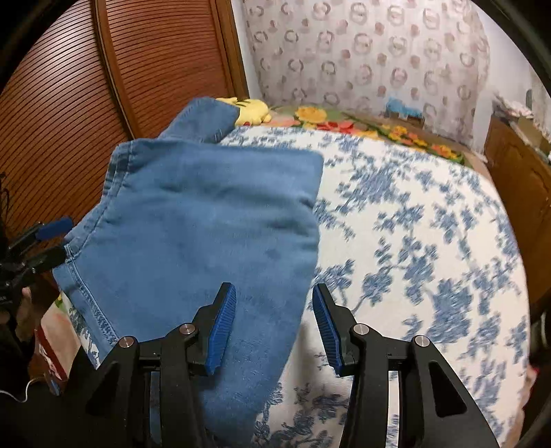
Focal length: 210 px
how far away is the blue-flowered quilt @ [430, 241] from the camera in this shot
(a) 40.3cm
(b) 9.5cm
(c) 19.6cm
c
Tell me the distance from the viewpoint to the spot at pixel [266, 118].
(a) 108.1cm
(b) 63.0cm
a
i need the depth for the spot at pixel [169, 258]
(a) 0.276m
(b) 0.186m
b
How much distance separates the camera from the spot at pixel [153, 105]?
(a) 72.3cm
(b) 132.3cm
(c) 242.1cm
a
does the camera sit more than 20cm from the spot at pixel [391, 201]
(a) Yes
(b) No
a
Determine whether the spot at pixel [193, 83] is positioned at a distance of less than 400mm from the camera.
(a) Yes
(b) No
b
